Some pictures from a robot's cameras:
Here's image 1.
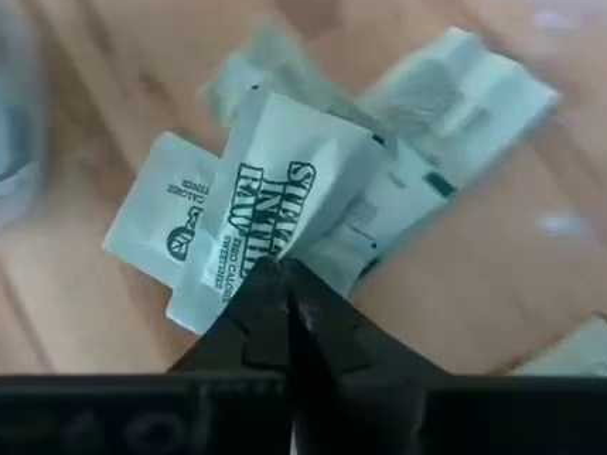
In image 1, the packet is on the left.
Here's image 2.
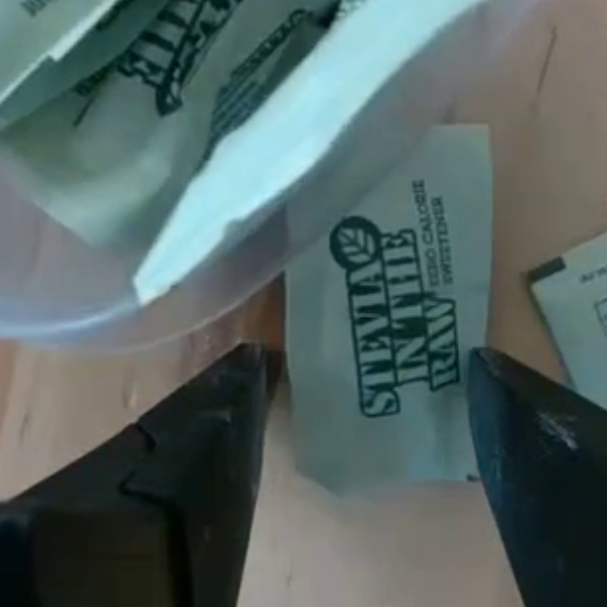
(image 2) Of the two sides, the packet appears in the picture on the right.
